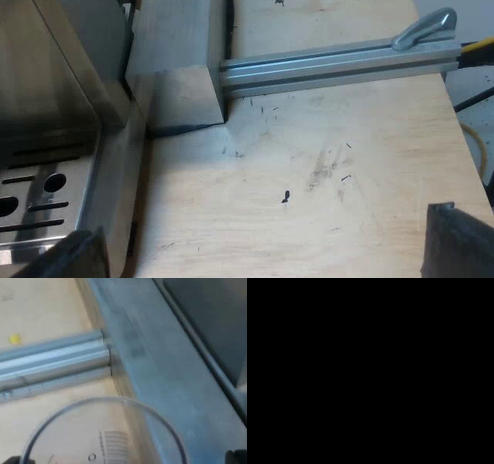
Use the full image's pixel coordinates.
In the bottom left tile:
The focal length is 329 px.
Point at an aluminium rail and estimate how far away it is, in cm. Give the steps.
Position in the image: (22, 371)
Edges: (16, 348), (28, 395)
Apparent size = sqrt((28 - 16)^2 + (395 - 348)^2) = 49 px
Physical size ≈ 3.7 cm
Depth = focal length * physical size / apparent size = 329 * 3.7 / 49 = 24.8 cm
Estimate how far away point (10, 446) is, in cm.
23.7
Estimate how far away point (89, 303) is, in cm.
28.9
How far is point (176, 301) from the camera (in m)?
0.25
